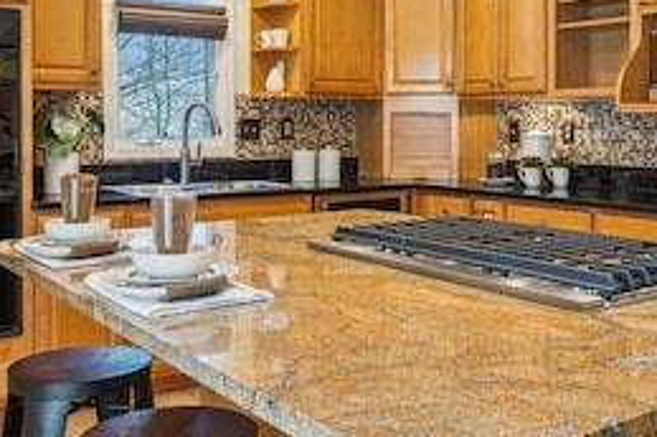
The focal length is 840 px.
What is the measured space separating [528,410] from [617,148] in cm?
392

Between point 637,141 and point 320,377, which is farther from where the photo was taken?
point 637,141

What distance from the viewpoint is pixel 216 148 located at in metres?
5.02

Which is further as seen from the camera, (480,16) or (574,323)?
(480,16)

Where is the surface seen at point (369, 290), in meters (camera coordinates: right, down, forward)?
(0.09, 0.14, 1.74)

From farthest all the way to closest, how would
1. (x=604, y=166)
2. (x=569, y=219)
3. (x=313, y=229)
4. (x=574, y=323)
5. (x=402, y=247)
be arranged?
(x=604, y=166), (x=569, y=219), (x=313, y=229), (x=402, y=247), (x=574, y=323)

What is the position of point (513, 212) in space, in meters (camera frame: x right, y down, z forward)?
(0.96, -0.04, 4.24)

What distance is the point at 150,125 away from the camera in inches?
191

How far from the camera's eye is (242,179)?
5.06 m

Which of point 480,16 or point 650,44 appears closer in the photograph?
point 650,44

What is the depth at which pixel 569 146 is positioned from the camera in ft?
16.2

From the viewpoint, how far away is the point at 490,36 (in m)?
4.88

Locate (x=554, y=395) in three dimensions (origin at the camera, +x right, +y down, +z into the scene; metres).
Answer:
(0.29, 0.22, 1.06)

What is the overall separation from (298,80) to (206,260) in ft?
10.9

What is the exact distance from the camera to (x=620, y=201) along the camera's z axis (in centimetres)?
382

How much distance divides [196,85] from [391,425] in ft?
13.8

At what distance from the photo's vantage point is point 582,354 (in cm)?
123

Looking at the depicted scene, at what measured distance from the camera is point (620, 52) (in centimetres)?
455

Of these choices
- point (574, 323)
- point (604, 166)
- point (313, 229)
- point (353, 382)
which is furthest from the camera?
point (604, 166)

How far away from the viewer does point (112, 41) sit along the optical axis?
15.2 ft

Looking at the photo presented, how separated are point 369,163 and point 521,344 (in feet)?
13.9

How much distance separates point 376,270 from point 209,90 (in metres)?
3.28

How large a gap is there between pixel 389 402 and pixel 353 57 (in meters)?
4.16
